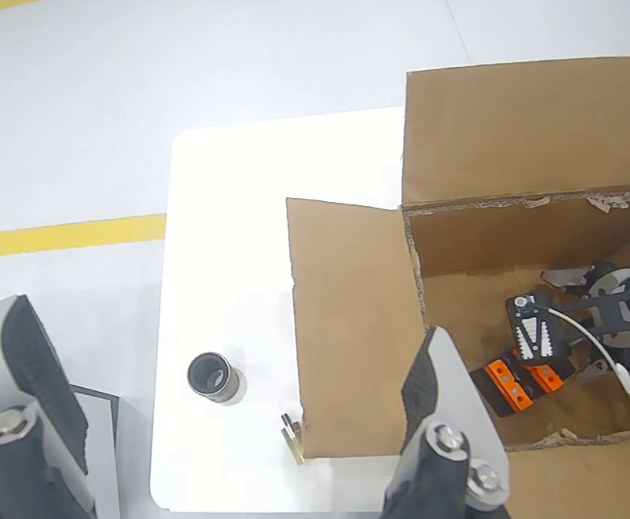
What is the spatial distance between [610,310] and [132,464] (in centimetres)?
108.4

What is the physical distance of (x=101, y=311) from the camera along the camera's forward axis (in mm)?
1126

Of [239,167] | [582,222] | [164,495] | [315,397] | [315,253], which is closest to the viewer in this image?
[315,397]

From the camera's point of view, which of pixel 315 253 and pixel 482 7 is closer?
pixel 315 253

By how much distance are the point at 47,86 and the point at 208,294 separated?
1.642m

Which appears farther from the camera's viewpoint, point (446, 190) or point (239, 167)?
point (239, 167)

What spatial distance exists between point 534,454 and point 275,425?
0.893ft

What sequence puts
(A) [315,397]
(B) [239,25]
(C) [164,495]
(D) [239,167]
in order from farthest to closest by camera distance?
(B) [239,25] > (D) [239,167] > (C) [164,495] > (A) [315,397]

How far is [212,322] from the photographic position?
0.516 m

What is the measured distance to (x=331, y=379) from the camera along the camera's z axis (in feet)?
1.005

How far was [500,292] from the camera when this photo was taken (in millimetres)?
549

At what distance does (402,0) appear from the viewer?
1.814m

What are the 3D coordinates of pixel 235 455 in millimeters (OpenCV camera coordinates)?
(-95, 241, 441)

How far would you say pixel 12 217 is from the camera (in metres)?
1.263

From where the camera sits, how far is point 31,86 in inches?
61.39

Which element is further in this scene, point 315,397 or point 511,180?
point 511,180

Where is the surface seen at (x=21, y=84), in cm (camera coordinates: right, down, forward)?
(-128.2, -78.8, 156.6)

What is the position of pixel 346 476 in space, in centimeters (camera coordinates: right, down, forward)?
(4.0, 25.7, 43.8)

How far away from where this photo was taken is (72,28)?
5.688 ft

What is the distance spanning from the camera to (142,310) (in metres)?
1.135

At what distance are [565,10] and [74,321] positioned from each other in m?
2.260

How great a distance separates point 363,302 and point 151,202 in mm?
1175

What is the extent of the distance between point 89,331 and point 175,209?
760 mm
